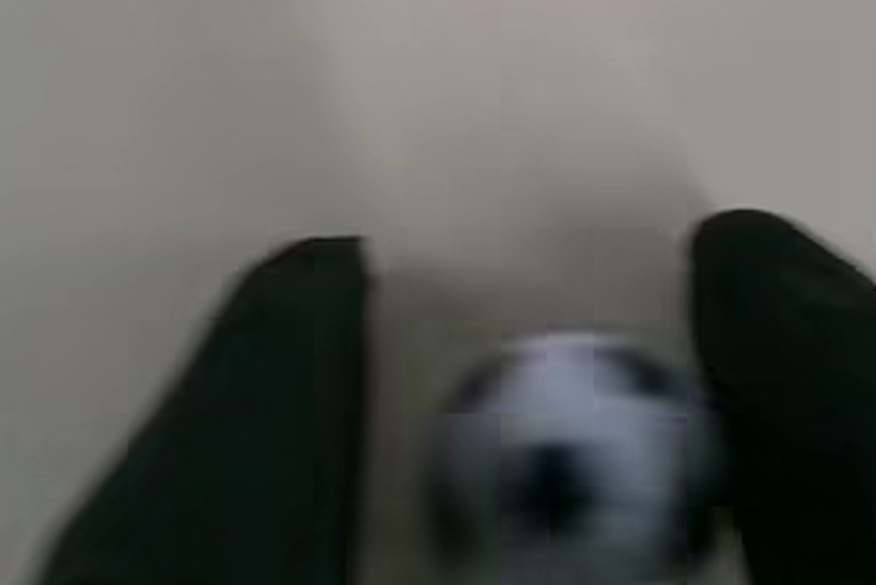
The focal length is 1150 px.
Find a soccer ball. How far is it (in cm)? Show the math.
Location: (574, 449)
Edges: (429, 488), (717, 488)
Size in pixels = 717 - 429 = 288 px
Actual size ≈ 2.0 cm
Depth = focal length · actual size / size in pixels = 1150 · 2.0 / 288 = 8.0 cm
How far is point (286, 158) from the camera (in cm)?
11.1
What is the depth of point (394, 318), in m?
0.105
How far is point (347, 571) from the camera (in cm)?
7.6
